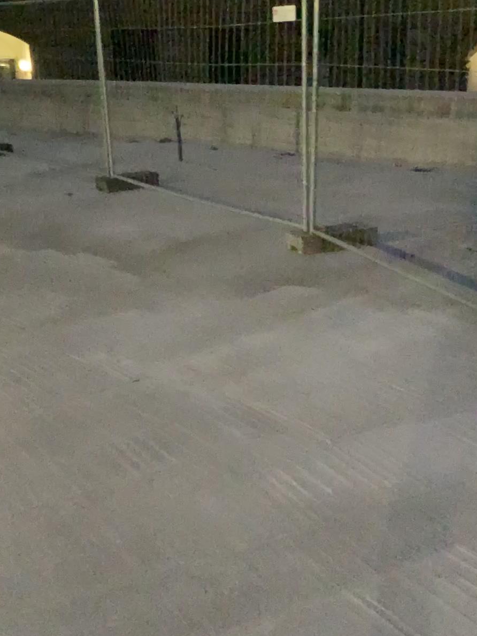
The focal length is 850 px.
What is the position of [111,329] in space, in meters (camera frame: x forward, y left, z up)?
(4.71, 0.70, -0.07)

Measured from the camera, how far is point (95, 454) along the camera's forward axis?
3.29m

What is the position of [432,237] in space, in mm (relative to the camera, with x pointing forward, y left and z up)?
(4892, -1115, 460)

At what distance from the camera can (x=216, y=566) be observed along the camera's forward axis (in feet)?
8.41

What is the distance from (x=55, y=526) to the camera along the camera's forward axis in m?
2.79

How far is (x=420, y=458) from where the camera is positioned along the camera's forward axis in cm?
323

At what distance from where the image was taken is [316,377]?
4020 mm

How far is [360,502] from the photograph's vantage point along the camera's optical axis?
9.61ft

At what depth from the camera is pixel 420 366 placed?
4147 millimetres

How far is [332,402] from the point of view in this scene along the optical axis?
3.75 metres

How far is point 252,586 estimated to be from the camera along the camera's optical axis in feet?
8.08

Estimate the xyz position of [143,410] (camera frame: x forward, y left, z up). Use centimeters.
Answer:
(368, 41, -40)
